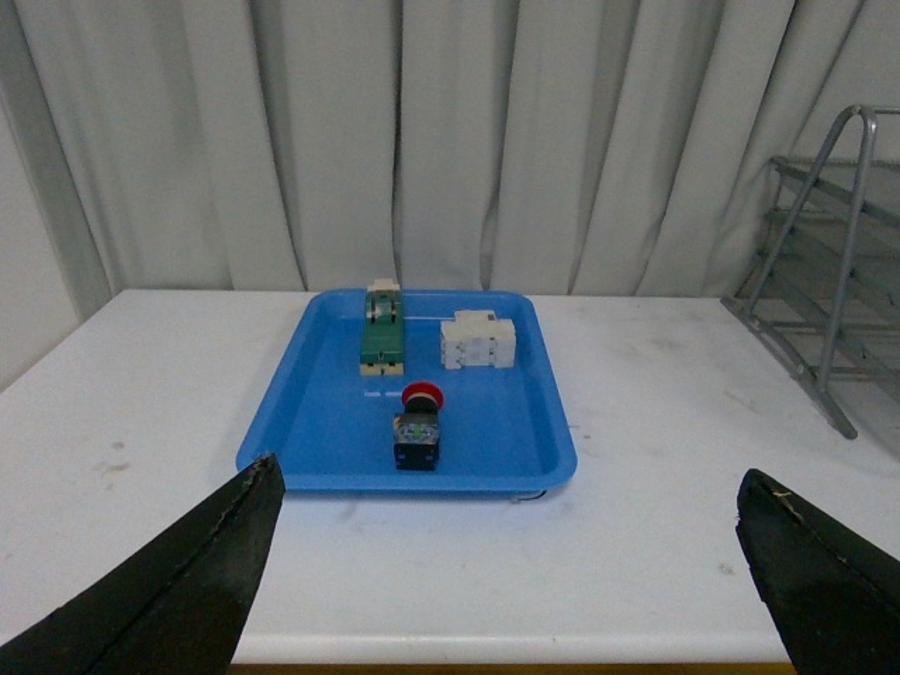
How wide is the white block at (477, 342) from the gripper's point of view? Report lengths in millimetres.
77 millimetres
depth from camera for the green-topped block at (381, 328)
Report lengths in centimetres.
60.1 centimetres
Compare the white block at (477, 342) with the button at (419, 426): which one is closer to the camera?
the button
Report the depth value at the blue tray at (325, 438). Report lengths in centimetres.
49.7 centimetres
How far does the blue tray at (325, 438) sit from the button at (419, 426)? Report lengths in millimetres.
92 millimetres
